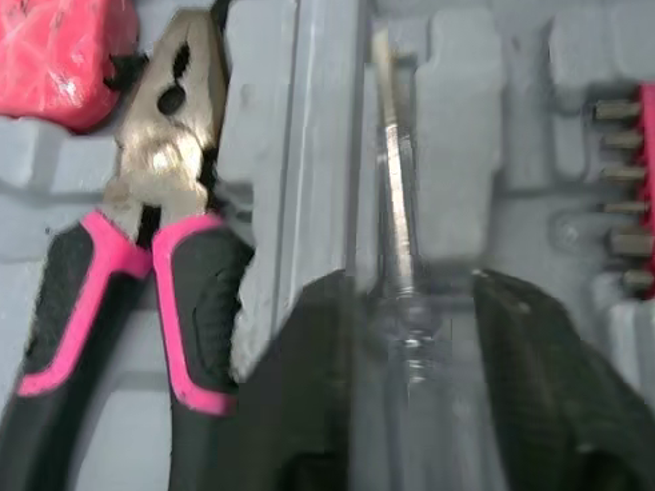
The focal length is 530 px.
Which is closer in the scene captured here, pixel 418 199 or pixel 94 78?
pixel 418 199

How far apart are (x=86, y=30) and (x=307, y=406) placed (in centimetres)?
12.7

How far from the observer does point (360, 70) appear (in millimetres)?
124

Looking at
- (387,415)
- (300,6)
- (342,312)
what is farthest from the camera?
(300,6)

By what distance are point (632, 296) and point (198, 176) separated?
0.101 meters

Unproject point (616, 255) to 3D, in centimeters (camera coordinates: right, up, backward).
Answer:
(6.1, -0.2, -10.6)

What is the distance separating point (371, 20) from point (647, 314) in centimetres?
9.4

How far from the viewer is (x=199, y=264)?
0.390 feet

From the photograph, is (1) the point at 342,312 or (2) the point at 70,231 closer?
(1) the point at 342,312

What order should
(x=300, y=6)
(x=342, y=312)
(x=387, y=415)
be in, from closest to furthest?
(x=342, y=312)
(x=387, y=415)
(x=300, y=6)

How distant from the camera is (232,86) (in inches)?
5.22

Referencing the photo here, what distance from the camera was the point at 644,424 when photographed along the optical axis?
5.9 cm

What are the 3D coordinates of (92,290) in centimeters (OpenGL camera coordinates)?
(-5.2, -1.0, -12.2)

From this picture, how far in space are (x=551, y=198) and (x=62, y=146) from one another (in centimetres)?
12.6

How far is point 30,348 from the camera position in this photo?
12.4 centimetres

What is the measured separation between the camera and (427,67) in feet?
0.399

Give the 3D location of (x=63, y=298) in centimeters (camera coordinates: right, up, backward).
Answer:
(-6.0, -1.2, -12.4)

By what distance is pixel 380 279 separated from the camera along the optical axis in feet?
0.372

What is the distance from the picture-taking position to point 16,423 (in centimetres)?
11.8

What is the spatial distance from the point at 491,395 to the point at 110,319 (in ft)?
0.285

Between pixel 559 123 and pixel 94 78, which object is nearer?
pixel 559 123

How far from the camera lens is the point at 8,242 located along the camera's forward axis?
14.1 cm

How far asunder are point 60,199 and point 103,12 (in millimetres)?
53
